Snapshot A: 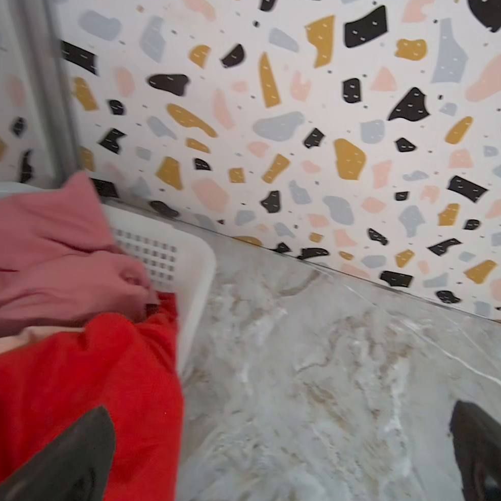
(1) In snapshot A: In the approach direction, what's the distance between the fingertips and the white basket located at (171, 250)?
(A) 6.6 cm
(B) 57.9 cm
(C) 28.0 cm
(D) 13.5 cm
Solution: C
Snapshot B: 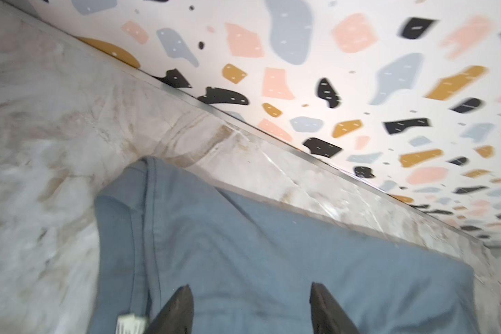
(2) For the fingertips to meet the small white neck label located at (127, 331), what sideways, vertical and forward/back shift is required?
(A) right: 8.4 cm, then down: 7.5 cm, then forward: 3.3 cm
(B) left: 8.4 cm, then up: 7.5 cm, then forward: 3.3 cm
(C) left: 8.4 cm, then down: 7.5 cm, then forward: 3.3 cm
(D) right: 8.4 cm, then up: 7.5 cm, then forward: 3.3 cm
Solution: C
